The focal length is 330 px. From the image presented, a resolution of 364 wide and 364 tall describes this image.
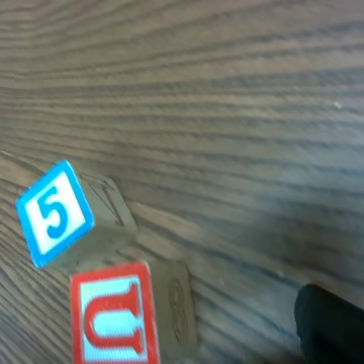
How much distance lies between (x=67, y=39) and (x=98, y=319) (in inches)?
6.06

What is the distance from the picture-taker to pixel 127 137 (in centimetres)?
14.6

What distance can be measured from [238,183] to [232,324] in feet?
0.157

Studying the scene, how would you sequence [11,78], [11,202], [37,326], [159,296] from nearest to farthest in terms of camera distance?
[159,296] → [37,326] → [11,202] → [11,78]

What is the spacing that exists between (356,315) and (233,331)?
0.043m

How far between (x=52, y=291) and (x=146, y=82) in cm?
10.5

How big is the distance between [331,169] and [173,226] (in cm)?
5.8

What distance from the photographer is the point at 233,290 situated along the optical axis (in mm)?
114

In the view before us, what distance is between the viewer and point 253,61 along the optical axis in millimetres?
131

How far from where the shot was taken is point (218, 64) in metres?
0.137

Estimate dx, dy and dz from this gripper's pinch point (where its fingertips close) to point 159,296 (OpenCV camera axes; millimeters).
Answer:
(5, -1, 1)

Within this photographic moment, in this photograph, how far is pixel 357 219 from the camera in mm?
105

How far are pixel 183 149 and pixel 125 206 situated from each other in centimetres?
3.4

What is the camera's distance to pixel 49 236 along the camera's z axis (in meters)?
0.111

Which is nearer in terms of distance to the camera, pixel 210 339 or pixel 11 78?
pixel 210 339

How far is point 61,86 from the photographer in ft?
0.566

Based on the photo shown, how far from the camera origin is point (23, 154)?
0.172m

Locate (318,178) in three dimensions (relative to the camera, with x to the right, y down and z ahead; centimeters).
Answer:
(4.3, -0.1, 11.2)

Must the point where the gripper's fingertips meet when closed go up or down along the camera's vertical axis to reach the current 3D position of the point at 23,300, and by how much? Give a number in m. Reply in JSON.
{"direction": "down", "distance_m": 0.022}

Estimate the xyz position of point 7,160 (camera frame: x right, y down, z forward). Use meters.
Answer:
(-0.099, -0.012, 0.176)

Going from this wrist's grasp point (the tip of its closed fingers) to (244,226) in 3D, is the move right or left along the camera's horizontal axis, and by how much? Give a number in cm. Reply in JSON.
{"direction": "right", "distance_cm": 3.3}

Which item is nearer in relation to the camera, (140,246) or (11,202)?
(140,246)

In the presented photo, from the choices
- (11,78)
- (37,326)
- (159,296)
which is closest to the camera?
(159,296)

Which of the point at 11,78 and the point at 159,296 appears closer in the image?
the point at 159,296

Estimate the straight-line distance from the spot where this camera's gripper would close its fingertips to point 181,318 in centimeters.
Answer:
1.9

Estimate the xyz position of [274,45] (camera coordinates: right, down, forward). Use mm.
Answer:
(35, -52, 129)

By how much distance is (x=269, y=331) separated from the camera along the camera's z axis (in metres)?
0.107
